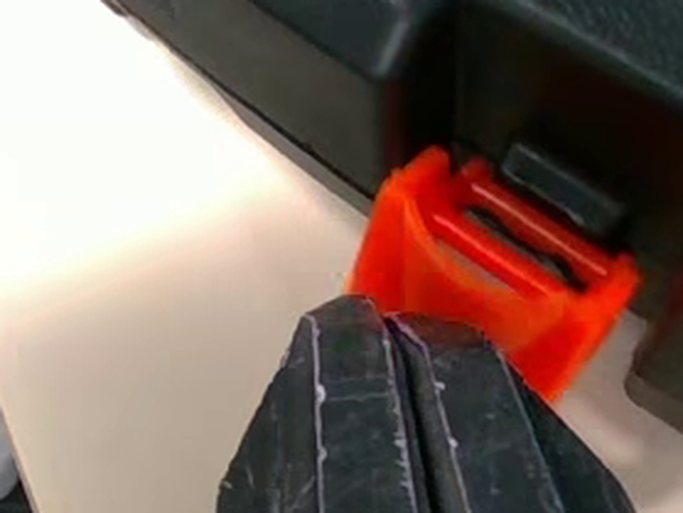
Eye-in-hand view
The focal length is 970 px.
the spot at pixel (87, 391) camera range = 15.8 centimetres
camera proximity the spot at pixel (62, 187) vs the spot at pixel (382, 477) = the spot at pixel (382, 477)
true distance the spot at pixel (87, 391) to the spot at pixel (450, 278) = 8.0 centimetres
distant one of the spot at pixel (60, 222), the spot at pixel (450, 278) = the spot at pixel (60, 222)
dist the spot at pixel (364, 470) to the spot at pixel (62, 187) = 12.2 centimetres
